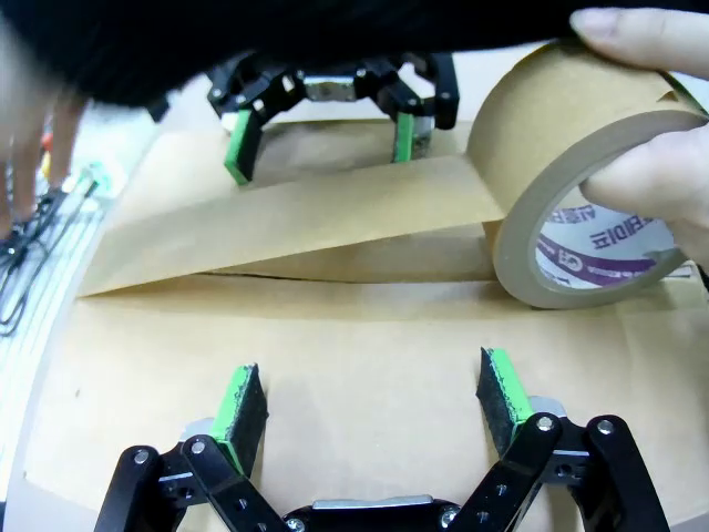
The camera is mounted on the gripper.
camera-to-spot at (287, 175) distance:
22.5 centimeters
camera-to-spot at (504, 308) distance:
16.9 centimeters
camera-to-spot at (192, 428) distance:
10.3 centimeters
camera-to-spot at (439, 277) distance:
18.0 centimeters
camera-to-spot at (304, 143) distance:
24.0 centimeters
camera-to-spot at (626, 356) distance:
13.3 centimeters
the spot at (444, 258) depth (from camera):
18.5 centimeters
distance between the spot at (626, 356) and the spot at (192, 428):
15.8 centimeters
